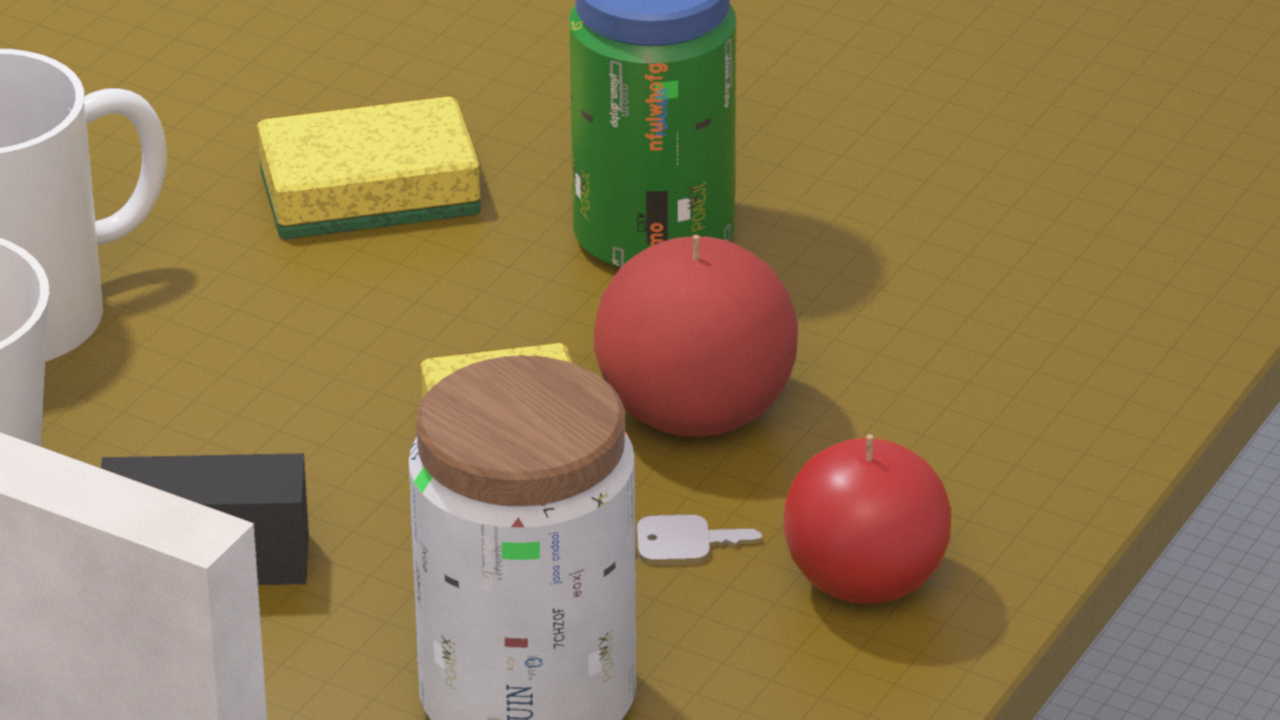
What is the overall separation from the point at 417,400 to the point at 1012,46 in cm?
36.4

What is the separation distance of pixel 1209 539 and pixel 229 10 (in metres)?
0.93

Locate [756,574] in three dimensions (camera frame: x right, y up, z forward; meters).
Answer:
(0.044, -0.081, 1.746)

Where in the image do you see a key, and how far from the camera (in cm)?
(684,539), 175.9 cm

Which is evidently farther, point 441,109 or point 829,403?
point 441,109

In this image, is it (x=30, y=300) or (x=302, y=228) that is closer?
(x=30, y=300)

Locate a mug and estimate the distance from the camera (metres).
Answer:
[62,184], 1.824 metres

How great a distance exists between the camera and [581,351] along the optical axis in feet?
6.12

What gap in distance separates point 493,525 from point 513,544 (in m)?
0.01

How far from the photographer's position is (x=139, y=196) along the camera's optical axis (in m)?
1.89

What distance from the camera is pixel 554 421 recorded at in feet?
5.28

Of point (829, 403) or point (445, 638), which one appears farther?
point (829, 403)

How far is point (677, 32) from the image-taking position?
1.84 meters

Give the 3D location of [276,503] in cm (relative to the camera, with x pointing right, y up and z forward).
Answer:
(-13.4, -5.3, 172.1)

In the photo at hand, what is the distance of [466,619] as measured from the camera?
1.62 m

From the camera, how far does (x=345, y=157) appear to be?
1933 mm

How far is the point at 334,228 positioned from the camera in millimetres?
1931

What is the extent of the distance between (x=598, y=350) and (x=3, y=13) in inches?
16.39

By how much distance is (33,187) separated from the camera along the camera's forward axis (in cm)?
181.3
